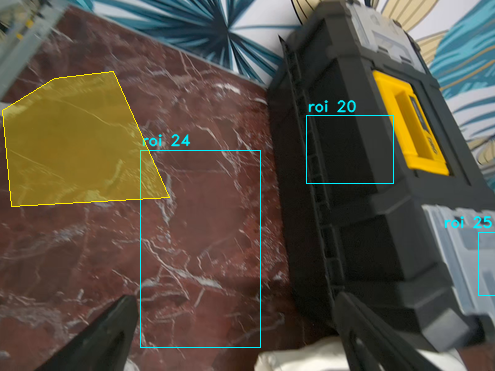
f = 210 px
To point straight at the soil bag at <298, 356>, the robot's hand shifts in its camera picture down.
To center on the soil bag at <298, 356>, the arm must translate right.
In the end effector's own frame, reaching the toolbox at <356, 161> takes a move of 12.4 cm right, 1.2 cm up and 13.8 cm forward.
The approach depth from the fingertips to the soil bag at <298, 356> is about 4.1 cm.
